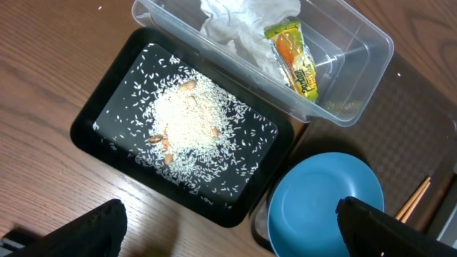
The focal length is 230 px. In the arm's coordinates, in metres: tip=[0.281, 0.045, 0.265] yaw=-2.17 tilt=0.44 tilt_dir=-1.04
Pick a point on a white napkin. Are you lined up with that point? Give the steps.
White napkin: at (237, 22)
Spot straight below the gripper: (194, 140)
Gap right in the picture ≈ 0.059 m
Gap up in the picture ≈ 0.175 m
Picture right, in the arm's axes = (cos(yaw), sin(yaw)) = (cos(-2.17), sin(-2.17)) = (-0.564, -0.826)
Picture up, in the arm's axes = (-sin(yaw), cos(yaw)) = (0.826, -0.564)
Move = gap right × picture right + gap up × picture up = 0.059 × (-0.564, -0.826) + 0.175 × (0.826, -0.564) = (0.111, -0.147) m
Goal = tip + move = (0.281, 0.045) + (0.111, -0.147) = (0.392, -0.102) m
Length of the move = √(0.111² + (-0.147)²) = 0.184 m
Lined up (within 0.02 m)? 0.184 ≥ 0.02, so no
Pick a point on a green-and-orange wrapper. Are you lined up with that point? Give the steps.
Green-and-orange wrapper: at (290, 49)
Spot straight below the gripper: (194, 140)
Gap right in the picture ≈ 0.136 m
Gap up in the picture ≈ 0.138 m
Picture right, in the arm's axes = (cos(yaw), sin(yaw)) = (cos(-2.17), sin(-2.17)) = (-0.564, -0.826)
Picture up, in the arm's axes = (-sin(yaw), cos(yaw)) = (0.826, -0.564)
Move = gap right × picture right + gap up × picture up = 0.136 × (-0.564, -0.826) + 0.138 × (0.826, -0.564) = (0.037, -0.190) m
Goal = tip + move = (0.281, 0.045) + (0.037, -0.190) = (0.318, -0.145) m
Length of the move = √(0.037² + (-0.190)²) = 0.194 m
Lined up (within 0.02 m)? 0.194 ≥ 0.02, so no
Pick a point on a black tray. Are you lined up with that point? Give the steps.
Black tray: at (88, 139)
Spot straight below the gripper: (194, 140)
Gap right in the picture ≈ -0.154 m
Gap up in the picture ≈ 0.002 m
Picture right, in the arm's axes = (cos(yaw), sin(yaw)) = (cos(-2.17), sin(-2.17)) = (-0.564, -0.826)
Picture up, in the arm's axes = (-sin(yaw), cos(yaw)) = (0.826, -0.564)
Move = gap right × picture right + gap up × picture up = -0.154 × (-0.564, -0.826) + 0.002 × (0.826, -0.564) = (0.089, 0.126) m
Goal = tip + move = (0.281, 0.045) + (0.089, 0.126) = (0.370, 0.171) m
Length of the move = √(0.089² + 0.126²) = 0.154 m
Lined up (within 0.02 m)? 0.154 ≥ 0.02, so no
